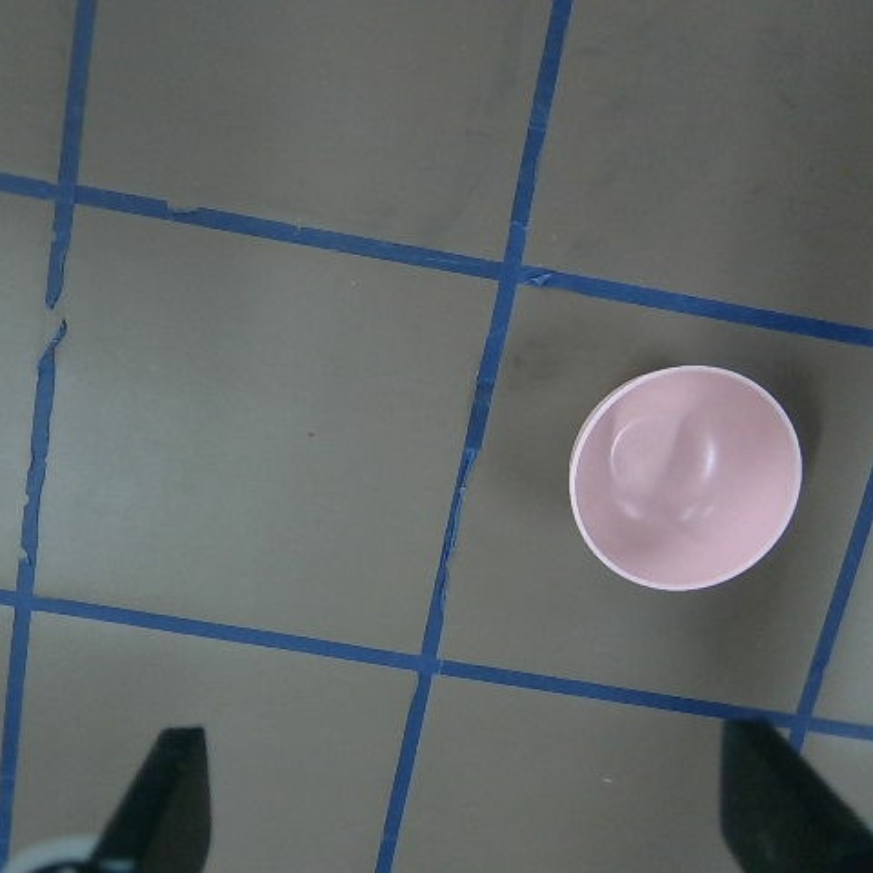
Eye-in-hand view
- Checking: how far is the bowl at x=686, y=459 from my camera right now?
- 48.1 centimeters
- the bowl at x=686, y=459 how wide
- 11.7 centimeters
